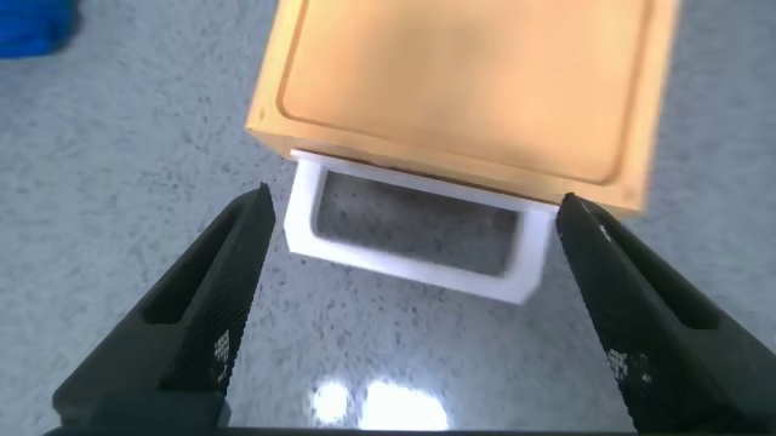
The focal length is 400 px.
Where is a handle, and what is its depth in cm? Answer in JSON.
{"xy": [511, 286], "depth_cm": 21.5}
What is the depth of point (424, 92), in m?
0.193
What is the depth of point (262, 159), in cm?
27.4
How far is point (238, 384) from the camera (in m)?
0.261
